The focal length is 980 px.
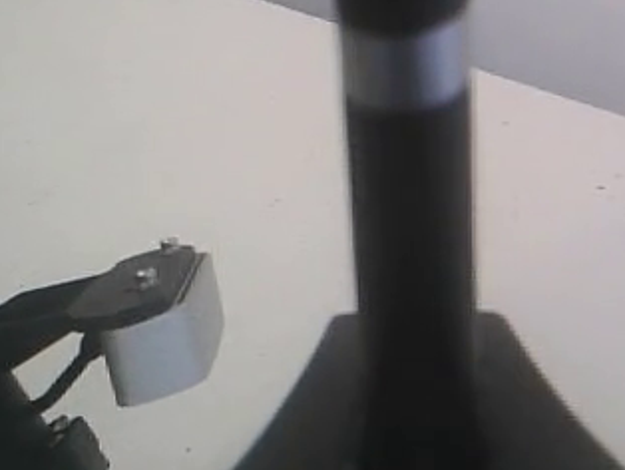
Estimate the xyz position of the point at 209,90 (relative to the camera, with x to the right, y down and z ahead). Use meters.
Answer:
(-0.077, -0.109, 0.739)

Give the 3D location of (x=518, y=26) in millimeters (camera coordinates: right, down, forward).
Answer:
(165, -166, 765)

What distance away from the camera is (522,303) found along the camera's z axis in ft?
1.548

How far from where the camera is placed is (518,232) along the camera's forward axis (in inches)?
20.57

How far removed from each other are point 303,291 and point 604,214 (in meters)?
0.168

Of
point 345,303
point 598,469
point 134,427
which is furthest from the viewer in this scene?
point 345,303

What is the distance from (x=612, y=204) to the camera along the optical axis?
0.531 meters

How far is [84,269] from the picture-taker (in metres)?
0.555

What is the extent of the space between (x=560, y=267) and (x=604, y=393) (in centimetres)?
9.0

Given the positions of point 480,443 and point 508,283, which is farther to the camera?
point 508,283

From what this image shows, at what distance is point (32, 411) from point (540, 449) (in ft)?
0.701

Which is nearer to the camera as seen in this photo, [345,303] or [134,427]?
[134,427]

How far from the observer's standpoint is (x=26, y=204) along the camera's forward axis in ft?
2.061

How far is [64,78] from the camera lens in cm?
79.7

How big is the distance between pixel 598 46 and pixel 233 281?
35.1cm

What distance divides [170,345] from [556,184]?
0.351 metres

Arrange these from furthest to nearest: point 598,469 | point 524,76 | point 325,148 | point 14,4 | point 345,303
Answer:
point 14,4 → point 524,76 → point 325,148 → point 345,303 → point 598,469

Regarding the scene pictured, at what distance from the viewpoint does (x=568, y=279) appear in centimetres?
48.3

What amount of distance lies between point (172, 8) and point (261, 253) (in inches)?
17.44

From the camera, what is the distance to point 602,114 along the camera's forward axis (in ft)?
2.031

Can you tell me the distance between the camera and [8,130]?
2.378ft

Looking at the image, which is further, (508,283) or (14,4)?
(14,4)

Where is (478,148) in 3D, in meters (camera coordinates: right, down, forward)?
(0.104, -0.054, 0.605)
